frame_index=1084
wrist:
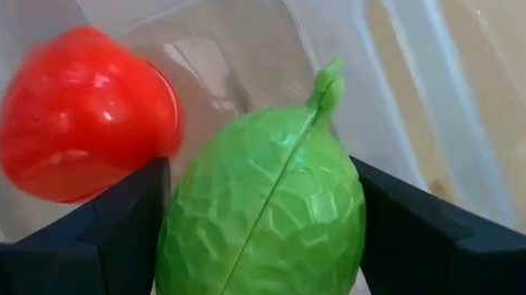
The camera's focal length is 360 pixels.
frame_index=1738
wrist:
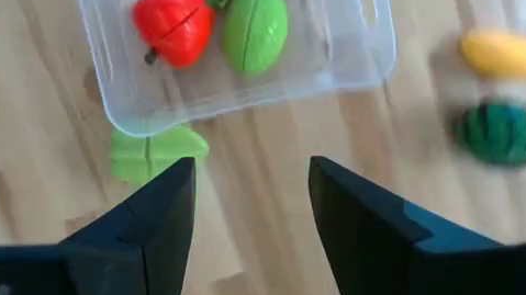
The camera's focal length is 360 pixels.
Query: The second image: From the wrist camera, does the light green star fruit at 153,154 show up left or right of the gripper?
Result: left
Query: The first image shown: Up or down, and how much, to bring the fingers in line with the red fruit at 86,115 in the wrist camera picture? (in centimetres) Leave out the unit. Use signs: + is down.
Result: -1.7
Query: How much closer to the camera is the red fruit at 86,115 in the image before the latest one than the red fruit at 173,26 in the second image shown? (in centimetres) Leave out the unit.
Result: 14.9
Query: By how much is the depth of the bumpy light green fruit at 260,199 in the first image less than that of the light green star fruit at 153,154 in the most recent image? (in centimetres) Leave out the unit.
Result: 20.9
